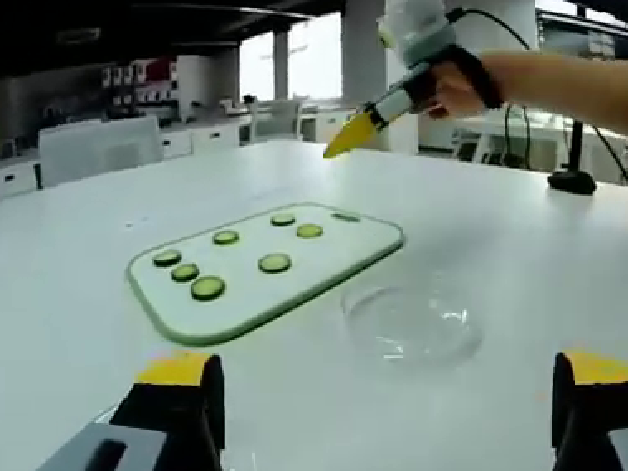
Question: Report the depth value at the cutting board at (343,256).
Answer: Depth: 361 mm.

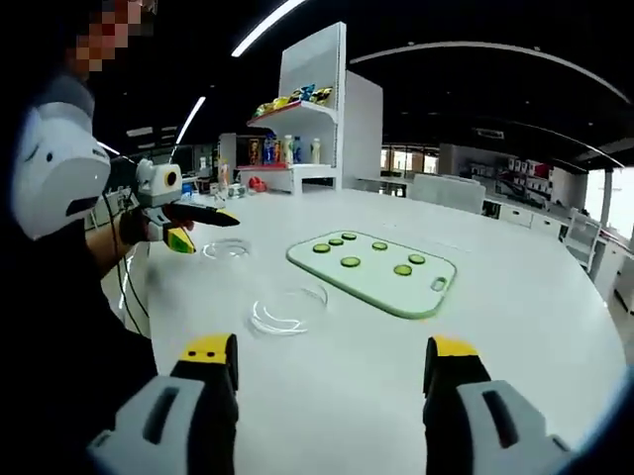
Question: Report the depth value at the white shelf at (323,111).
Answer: Depth: 1098 mm.

